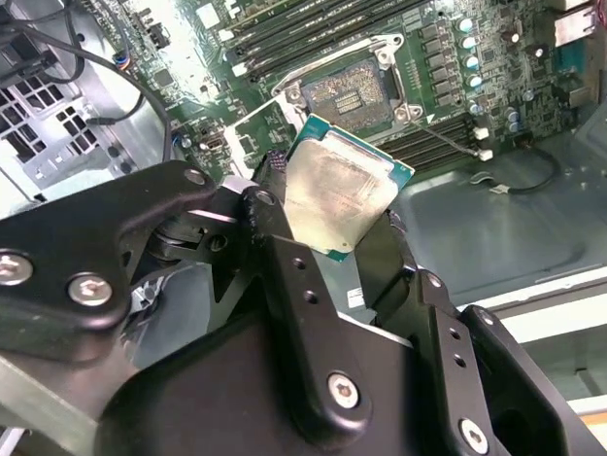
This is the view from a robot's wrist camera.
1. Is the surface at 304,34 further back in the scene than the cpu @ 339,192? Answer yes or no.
yes
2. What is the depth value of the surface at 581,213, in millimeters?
242 mm
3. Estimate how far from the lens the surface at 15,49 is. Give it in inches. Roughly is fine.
9 in
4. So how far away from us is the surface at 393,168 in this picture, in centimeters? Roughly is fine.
14 cm
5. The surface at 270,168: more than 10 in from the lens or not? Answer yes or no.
no
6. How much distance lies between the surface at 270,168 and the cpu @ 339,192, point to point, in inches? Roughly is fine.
1 in
